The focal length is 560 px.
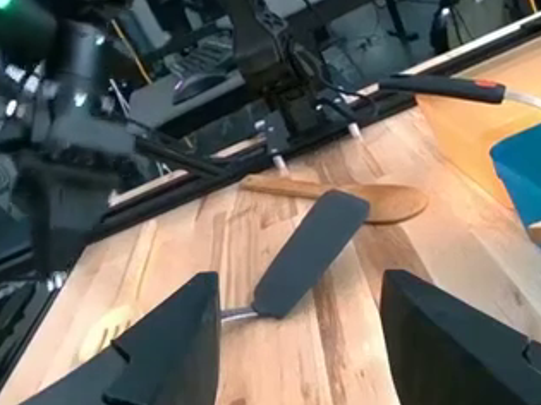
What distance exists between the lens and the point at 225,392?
39.0cm

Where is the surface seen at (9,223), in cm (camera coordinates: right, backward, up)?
(-129.5, -272.7, -10.6)

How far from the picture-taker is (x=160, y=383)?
63 mm

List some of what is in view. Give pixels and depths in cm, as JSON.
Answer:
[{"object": "spatula", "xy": [301, 254], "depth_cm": 46.6}, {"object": "wooden spoon", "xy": [395, 203], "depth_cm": 52.6}]

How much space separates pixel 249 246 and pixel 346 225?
0.537 feet

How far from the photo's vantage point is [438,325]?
0.264 feet

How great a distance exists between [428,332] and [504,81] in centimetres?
57.4

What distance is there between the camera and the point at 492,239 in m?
0.415

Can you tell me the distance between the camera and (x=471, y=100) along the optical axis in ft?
1.829

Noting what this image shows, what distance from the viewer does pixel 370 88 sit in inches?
32.36

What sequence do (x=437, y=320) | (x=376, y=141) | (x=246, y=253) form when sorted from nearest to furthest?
(x=437, y=320) < (x=246, y=253) < (x=376, y=141)

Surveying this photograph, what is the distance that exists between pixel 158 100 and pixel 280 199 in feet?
2.681

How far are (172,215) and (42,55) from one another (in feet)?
1.268

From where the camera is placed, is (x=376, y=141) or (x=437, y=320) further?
(x=376, y=141)

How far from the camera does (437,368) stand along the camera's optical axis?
81mm

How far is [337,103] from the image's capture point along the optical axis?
2.521ft

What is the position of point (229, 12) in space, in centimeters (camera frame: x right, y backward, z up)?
(-5.1, -67.7, 23.2)

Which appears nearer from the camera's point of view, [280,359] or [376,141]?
[280,359]
